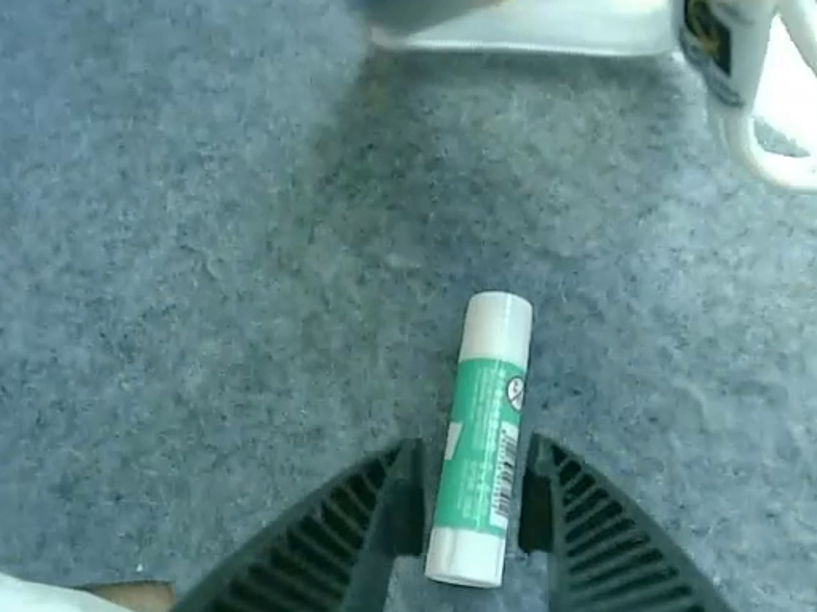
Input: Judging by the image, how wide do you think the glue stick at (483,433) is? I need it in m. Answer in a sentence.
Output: The width of the glue stick at (483,433) is 0.020 meters.
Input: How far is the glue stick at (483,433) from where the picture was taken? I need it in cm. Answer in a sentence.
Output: The glue stick at (483,433) has a depth from the camera of 19.3 centimeters.
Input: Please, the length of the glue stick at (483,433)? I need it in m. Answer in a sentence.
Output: The true length of the glue stick at (483,433), not its pixel size, is 0.081 meters.
